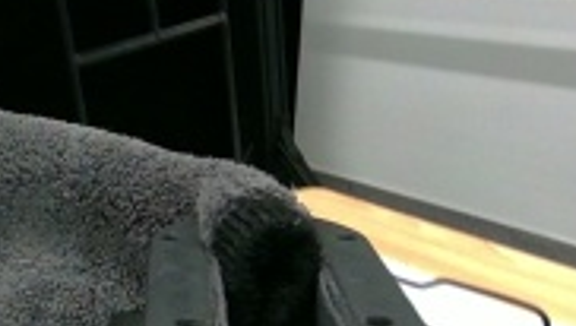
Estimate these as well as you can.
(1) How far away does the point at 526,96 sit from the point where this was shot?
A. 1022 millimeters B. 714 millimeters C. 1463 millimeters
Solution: C
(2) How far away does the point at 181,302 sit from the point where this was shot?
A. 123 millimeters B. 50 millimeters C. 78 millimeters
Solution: C
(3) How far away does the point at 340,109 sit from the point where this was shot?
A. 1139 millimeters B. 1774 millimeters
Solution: B
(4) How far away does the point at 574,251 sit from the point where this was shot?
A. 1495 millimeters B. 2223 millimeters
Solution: A
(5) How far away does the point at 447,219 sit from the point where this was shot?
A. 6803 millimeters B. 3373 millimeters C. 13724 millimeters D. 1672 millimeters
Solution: D
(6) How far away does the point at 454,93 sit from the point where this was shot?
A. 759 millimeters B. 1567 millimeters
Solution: B
